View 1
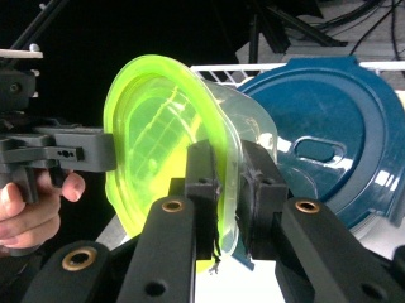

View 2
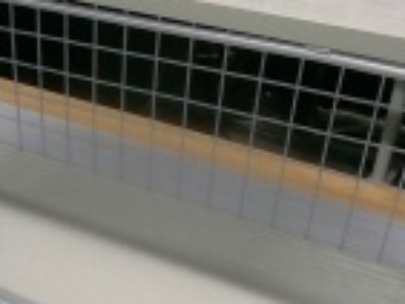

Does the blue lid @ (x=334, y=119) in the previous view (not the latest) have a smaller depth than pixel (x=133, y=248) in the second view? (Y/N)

Y.

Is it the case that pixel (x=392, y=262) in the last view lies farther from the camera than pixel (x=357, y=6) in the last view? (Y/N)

Y.

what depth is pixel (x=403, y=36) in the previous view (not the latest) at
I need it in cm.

131.5 cm.

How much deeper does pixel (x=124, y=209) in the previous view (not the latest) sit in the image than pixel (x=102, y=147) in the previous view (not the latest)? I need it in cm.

2.7 cm.

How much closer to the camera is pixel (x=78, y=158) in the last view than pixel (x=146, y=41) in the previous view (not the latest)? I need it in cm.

68.1 cm.

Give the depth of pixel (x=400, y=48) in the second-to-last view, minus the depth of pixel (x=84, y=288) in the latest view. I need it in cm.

91.3 cm.

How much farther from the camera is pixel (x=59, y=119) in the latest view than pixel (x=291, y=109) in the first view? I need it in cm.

41.4 cm.

